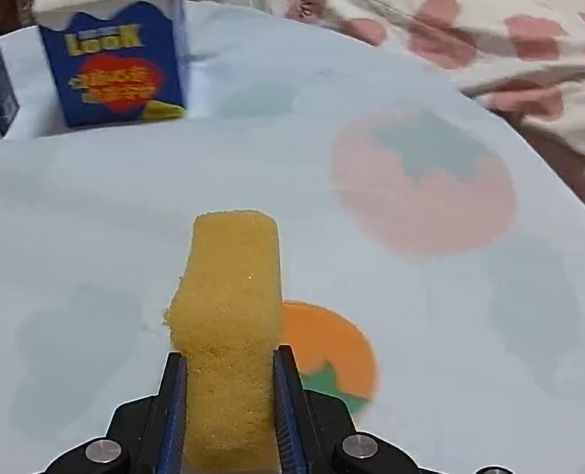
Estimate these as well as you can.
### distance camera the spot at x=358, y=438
81 millimetres from the camera.

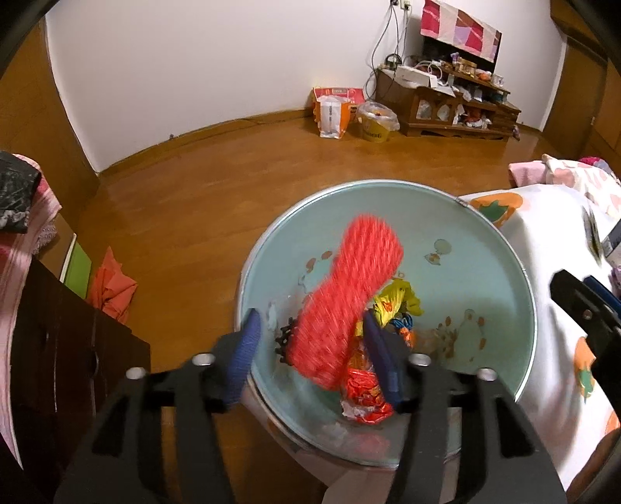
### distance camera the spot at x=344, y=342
117 millimetres from the camera.

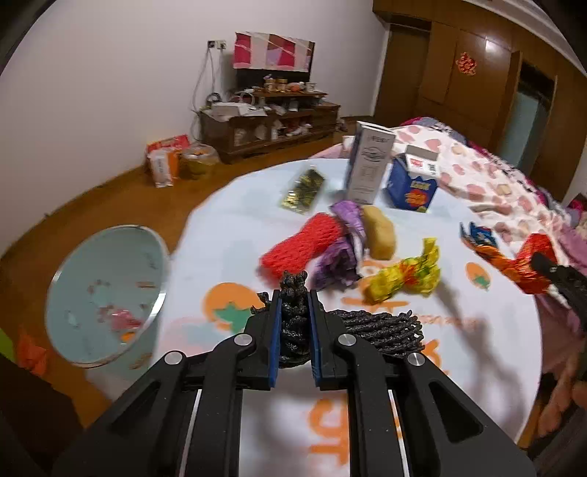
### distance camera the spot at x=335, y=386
65 millimetres from the camera.

